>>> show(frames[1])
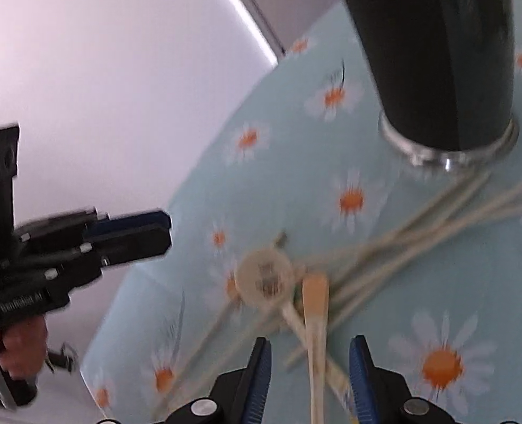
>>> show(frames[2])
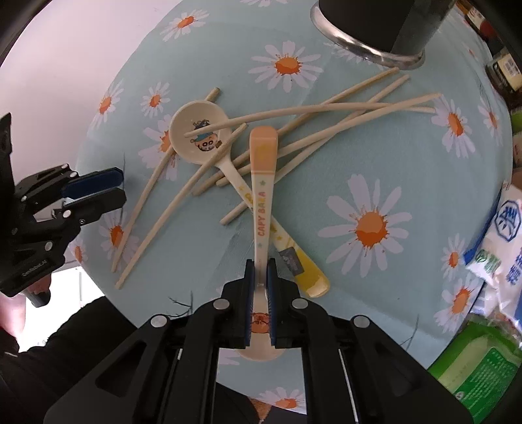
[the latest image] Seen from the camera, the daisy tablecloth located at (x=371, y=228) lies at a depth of 11.5 cm.
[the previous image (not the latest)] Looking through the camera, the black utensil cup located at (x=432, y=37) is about 13.4 cm away.
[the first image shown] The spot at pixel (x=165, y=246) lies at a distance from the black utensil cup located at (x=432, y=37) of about 18.6 cm.
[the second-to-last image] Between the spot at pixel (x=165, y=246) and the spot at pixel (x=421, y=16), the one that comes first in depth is the spot at pixel (x=421, y=16).
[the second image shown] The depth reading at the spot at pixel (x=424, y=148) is 10.3 cm.
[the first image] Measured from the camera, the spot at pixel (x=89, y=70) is 112.1 cm away.
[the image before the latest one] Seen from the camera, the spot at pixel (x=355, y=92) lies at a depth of 30.1 cm.
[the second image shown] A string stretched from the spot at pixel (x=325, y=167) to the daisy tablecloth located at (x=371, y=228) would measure 5.0 cm.
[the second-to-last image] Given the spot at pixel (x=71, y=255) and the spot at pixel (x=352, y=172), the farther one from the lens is the spot at pixel (x=352, y=172).
